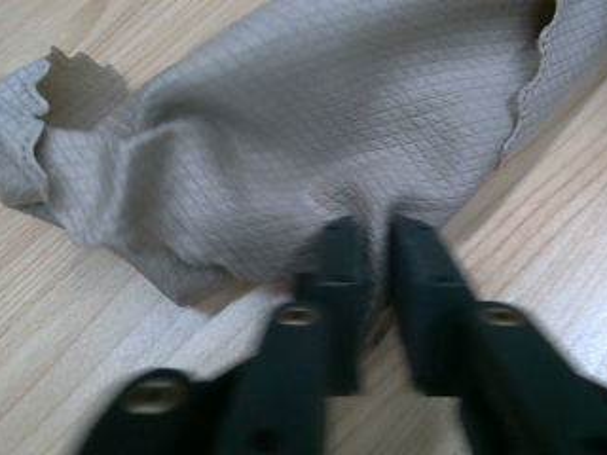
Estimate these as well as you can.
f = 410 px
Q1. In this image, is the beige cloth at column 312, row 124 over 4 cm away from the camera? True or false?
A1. True

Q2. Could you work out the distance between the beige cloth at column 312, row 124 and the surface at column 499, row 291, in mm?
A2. About 66 mm

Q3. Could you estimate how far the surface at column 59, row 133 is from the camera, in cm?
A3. About 9.3 cm

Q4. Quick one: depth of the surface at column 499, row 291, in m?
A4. About 0.107 m

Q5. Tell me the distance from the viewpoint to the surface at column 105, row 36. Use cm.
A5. About 16.0 cm

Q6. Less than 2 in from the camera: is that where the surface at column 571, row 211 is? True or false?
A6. False

